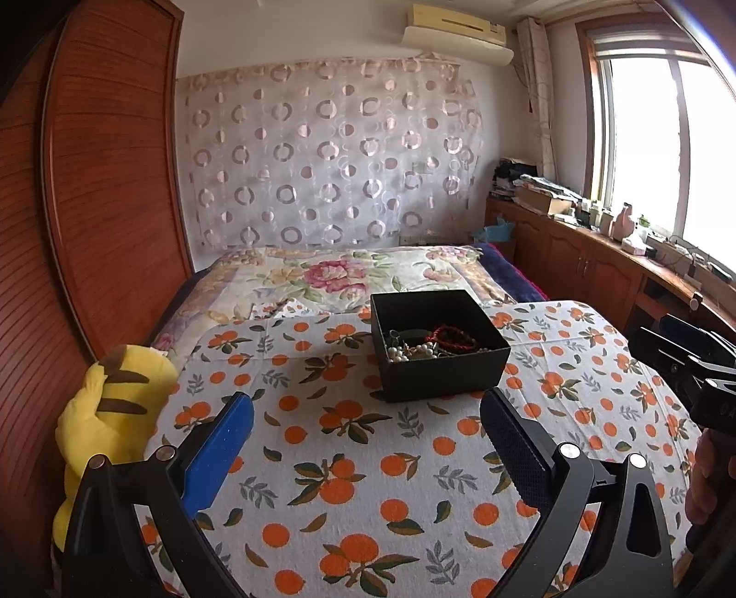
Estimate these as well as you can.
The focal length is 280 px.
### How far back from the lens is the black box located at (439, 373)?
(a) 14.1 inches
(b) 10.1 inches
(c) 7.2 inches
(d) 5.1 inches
(b)

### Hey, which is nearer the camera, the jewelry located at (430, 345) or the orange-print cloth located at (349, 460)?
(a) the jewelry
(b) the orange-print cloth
(b)

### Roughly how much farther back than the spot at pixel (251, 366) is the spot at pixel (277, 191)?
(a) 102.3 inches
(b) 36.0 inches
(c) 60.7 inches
(c)

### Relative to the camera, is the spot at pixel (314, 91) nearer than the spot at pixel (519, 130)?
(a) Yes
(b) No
(a)

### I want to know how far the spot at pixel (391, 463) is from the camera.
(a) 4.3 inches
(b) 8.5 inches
(b)

